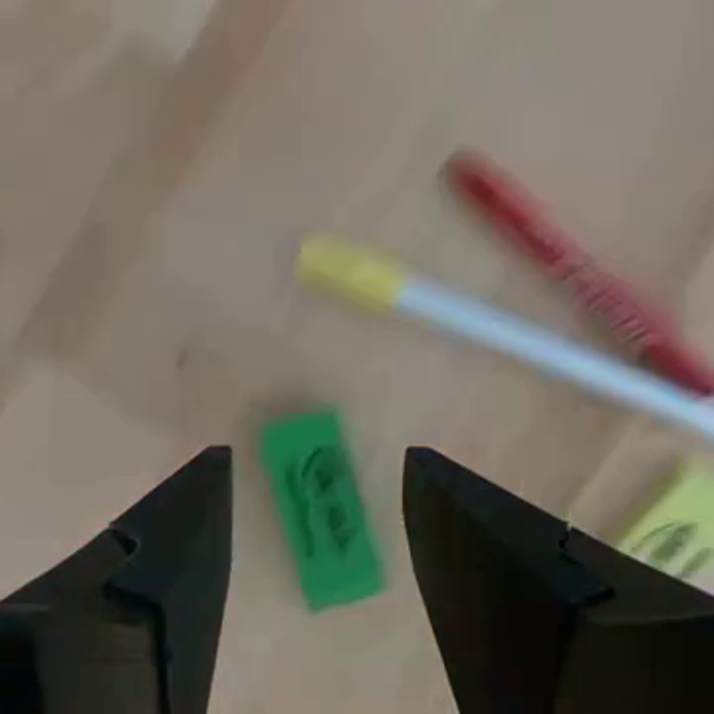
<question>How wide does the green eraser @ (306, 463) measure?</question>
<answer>About 20 mm</answer>
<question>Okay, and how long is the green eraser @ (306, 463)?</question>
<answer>About 47 mm</answer>
